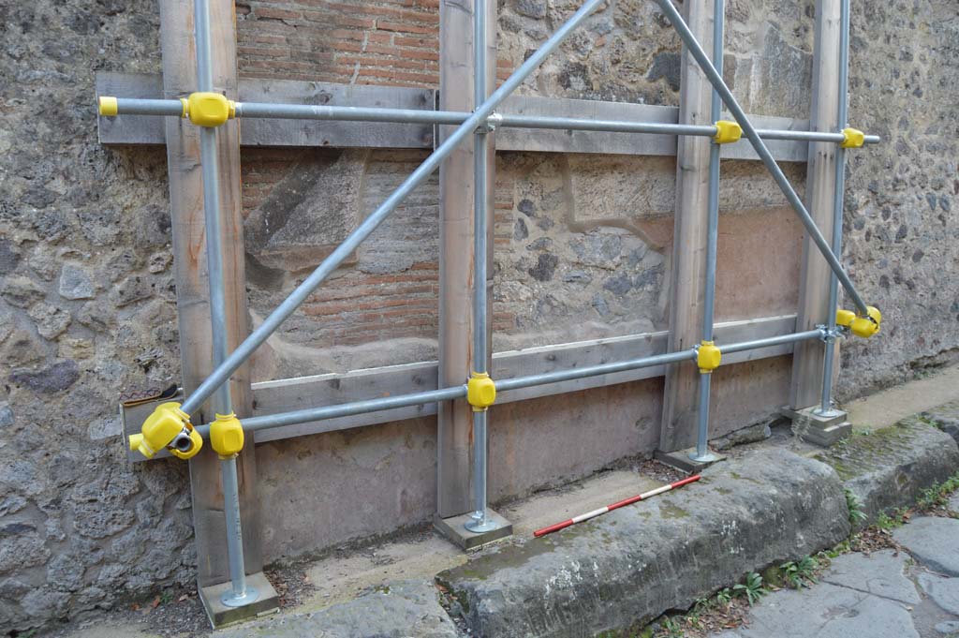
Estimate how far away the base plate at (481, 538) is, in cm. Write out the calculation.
Edges: (443, 536), (510, 522)
Real span ≈ 29.5 cm
Apparent span = √((510 − 443)² + (536 − 522)²) = 68 px
Focal length ≈ 720 px
Depth = focal length × real span / apparent span = 720 × 29.5 / 68 = 312.4 cm
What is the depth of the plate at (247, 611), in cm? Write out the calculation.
Edges: (204, 610), (275, 589)
Real span ≈ 26.9 cm
Apparent span = √((275 − 204)² + (610 − 589)²) = 74 px
Depth = focal length × real span / apparent span = 720 × 26.9 / 74 = 261.7 cm
